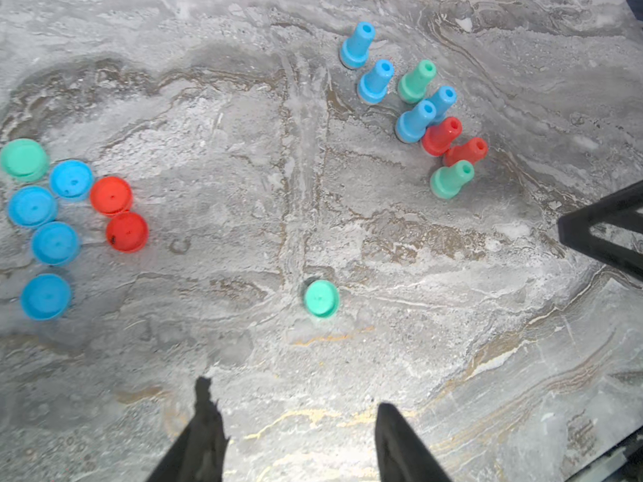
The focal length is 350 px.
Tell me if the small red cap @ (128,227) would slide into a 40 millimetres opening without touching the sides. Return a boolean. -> True
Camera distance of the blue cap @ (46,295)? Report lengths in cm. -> 21.4 centimetres.
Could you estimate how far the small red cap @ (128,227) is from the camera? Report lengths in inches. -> 9.2 inches.
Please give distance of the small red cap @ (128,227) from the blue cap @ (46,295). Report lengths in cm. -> 6.1 centimetres.
